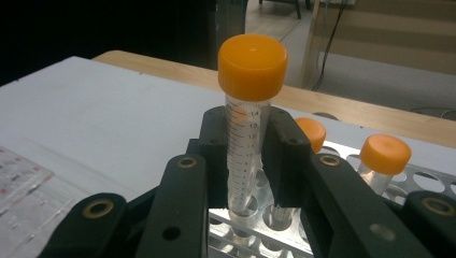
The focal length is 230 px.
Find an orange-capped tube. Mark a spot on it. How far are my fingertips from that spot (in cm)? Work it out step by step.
Where the fingertips would meet: pixel (246, 142), depth ≈ 11.2 cm
Orange-capped tube: pixel (311, 126), depth ≈ 13.2 cm
Ahead = object depth − fingertip depth = 13.2 − 11.2 = 2.0 cm
Right of the fingertips ≈ 3.8 cm
Down from the fingertips ≈ -0.8 cm
Distance = √(ahead² + right² + down²) = √(2.0² + 3.8² + (-0.8)²) = 4.4 cm
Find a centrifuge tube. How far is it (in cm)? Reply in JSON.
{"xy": [252, 54], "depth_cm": 6.4}
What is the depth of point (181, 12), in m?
1.36
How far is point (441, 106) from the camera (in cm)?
150.9
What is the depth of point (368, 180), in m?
0.13
